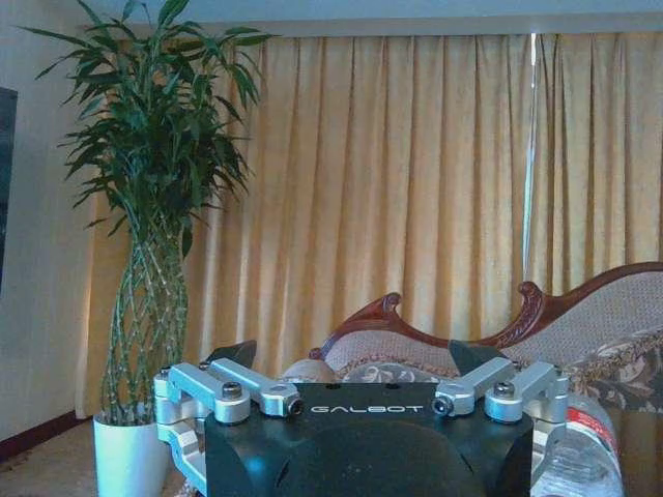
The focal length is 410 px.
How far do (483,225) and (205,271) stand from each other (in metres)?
1.55

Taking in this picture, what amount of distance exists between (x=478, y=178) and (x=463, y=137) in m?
0.24

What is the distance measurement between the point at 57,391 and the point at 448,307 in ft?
7.14

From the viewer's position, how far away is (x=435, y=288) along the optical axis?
7.186ft

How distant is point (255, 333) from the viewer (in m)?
2.26

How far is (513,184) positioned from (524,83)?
0.57 m

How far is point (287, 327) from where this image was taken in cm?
228.3

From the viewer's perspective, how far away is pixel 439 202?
220.9 cm

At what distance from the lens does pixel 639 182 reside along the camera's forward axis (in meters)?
2.13

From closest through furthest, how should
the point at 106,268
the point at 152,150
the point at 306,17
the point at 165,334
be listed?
the point at 152,150, the point at 165,334, the point at 306,17, the point at 106,268

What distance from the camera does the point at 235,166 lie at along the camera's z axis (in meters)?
1.90

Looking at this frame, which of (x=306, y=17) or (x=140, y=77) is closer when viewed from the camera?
(x=140, y=77)

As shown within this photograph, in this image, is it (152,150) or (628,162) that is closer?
(152,150)

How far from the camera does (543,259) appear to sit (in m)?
2.12

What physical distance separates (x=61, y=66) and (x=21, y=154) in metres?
0.55

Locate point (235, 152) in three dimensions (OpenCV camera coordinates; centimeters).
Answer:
(-45.2, -46.4, 186.3)

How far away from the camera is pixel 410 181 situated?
223.5 centimetres

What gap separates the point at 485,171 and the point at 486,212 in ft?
0.74

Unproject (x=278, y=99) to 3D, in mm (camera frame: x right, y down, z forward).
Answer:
(-323, -886, 2336)

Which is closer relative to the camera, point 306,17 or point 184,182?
point 184,182

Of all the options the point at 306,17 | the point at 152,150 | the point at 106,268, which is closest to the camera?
the point at 152,150

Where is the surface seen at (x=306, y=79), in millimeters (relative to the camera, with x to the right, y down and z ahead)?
(-162, -1003, 2328)

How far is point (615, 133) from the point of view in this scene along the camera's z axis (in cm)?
215.4
